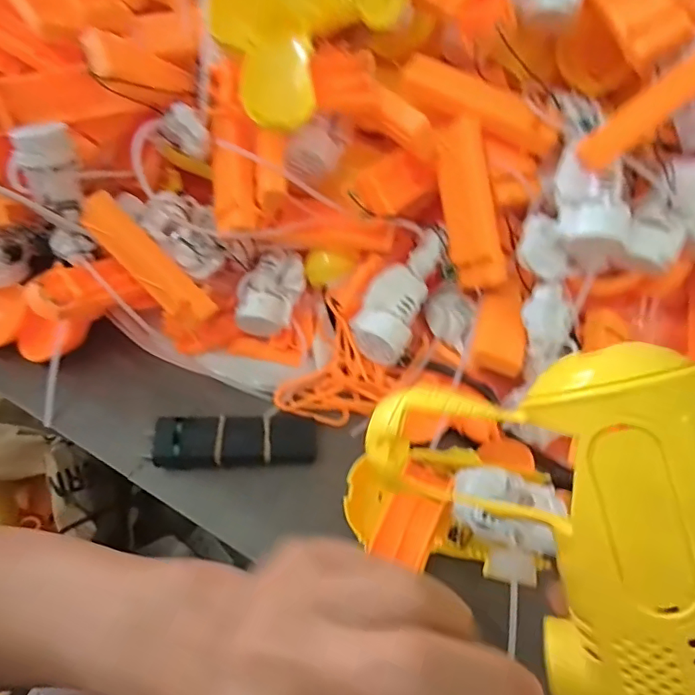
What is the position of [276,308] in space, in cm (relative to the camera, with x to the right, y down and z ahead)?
(-5.3, -2.9, 38.1)

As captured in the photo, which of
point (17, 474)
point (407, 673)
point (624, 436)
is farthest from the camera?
point (17, 474)

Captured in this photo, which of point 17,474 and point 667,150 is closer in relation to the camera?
point 667,150

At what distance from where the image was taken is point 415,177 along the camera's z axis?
36.5 centimetres

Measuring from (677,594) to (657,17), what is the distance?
12.92 inches

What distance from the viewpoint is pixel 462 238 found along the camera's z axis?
0.35 metres

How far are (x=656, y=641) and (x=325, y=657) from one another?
9.7 centimetres

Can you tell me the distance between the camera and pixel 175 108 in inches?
14.03

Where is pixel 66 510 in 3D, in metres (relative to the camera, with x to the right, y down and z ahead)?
(-0.260, 0.151, 0.470)

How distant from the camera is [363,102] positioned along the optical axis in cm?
33.3

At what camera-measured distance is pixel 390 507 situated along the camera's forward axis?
1.068ft

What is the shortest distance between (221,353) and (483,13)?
0.30 meters

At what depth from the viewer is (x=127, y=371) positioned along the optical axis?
39.6 cm

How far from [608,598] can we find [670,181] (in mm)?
272

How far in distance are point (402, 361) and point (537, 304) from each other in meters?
0.10

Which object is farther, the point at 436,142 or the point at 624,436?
the point at 436,142

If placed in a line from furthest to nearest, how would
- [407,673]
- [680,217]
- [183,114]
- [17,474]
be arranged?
1. [17,474]
2. [183,114]
3. [680,217]
4. [407,673]

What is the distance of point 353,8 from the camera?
1.078 feet

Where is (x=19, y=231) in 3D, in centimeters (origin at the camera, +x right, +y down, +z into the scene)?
(-24.1, -8.5, 37.3)

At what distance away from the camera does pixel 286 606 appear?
0.14 metres

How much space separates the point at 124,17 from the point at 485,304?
0.34m

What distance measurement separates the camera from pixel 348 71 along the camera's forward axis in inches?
12.63
